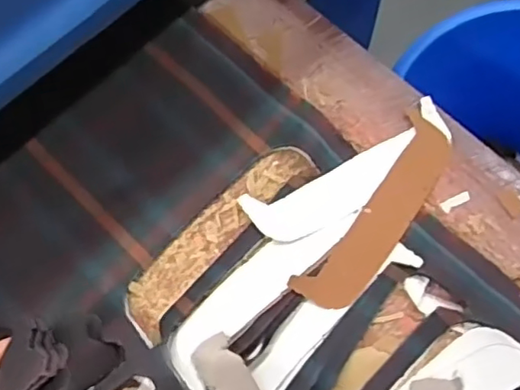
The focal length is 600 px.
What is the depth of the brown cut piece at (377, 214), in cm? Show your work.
Endpoints: (445, 127), (315, 305)
Real span ~ 18.3 cm
Span in pixels = sqrt((445 - 315)**2 + (305 - 127)**2) = 220 px
Depth = focal length * real span / span in pixels = 600 * 18.3 / 220 = 49.9 cm
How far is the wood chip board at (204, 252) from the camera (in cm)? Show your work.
Endpoints: (302, 149), (134, 328)
Real span ~ 20.3 cm
Span in pixels = sqrt((302 - 134)**2 + (328 - 149)**2) = 245 px
Depth = focal length * real span / span in pixels = 600 * 20.3 / 245 = 49.7 cm
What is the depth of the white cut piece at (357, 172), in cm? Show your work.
Endpoints: (257, 228), (447, 125)
Real span ~ 18.3 cm
Span in pixels = sqrt((447 - 257)**2 + (228 - 125)**2) = 216 px
Depth = focal length * real span / span in pixels = 600 * 18.3 / 216 = 50.8 cm
